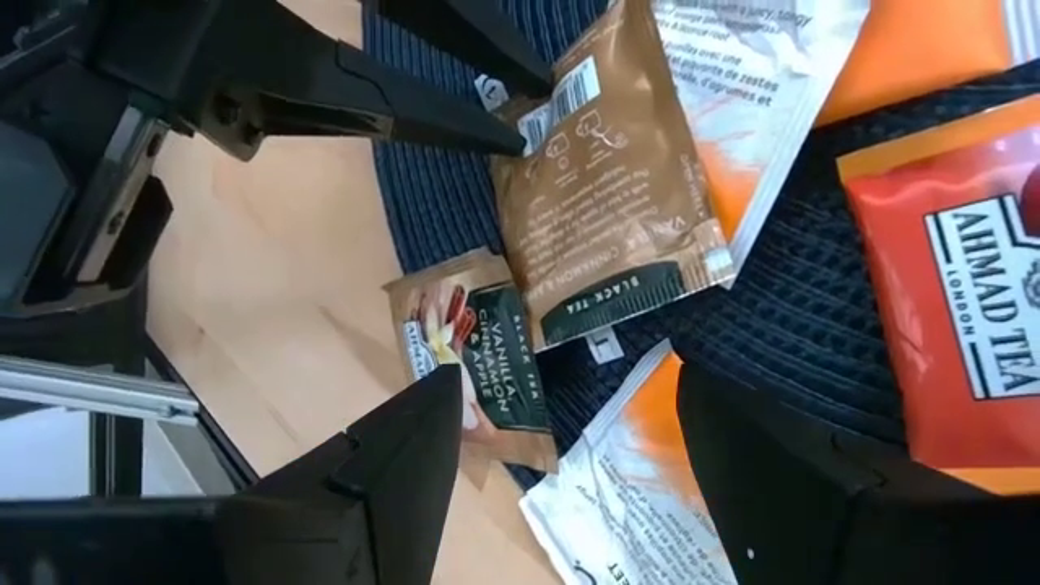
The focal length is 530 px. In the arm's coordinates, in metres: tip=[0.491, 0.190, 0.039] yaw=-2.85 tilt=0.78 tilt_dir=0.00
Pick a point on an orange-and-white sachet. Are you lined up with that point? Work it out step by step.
Orange-and-white sachet: pixel (652, 472)
Where the gripper would land if it went straight down: (667, 350)
Offset right in the picture ≈ -0.001 m
Offset up in the picture ≈ -0.032 m
Picture right, in the arm's axes = (cos(yaw), sin(yaw)) = (cos(-2.85), sin(-2.85)) = (-0.958, -0.287)
Picture up, in the arm's axes = (-sin(yaw), cos(yaw)) = (0.287, -0.958)
Move = offset right × picture right + offset up × picture up = -0.001 × (-0.958, -0.287) + (-0.032) × (0.287, -0.958) = (-0.008, 0.031) m
Goal = tip + move = (0.491, 0.190) + (-0.008, 0.031) = (0.483, 0.221) m
Length of the move = √((-0.008)² + 0.031²) = 0.032 m
Lined up (within 0.02 m)? 0.032 ≥ 0.02, so no
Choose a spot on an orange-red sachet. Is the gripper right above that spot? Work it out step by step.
Orange-red sachet: pixel (959, 309)
Where the gripper would land if it went straight down: (667, 350)
Offset right in the picture ≈ 0.056 m
Offset up in the picture ≈ 0.018 m
Picture right, in the arm's axes = (cos(yaw), sin(yaw)) = (cos(-2.85), sin(-2.85)) = (-0.958, -0.287)
Picture up, in the arm's axes = (-sin(yaw), cos(yaw)) = (0.287, -0.958)
Move = offset right × picture right + offset up × picture up = 0.056 × (-0.958, -0.287) + 0.018 × (0.287, -0.958) = (-0.048, -0.033) m
Goal = tip + move = (0.491, 0.190) + (-0.048, -0.033) = (0.443, 0.157) m
Length of the move = √((-0.048)² + (-0.033)²) = 0.058 m
Lined up (within 0.02 m)? 0.058 ≥ 0.02, so no
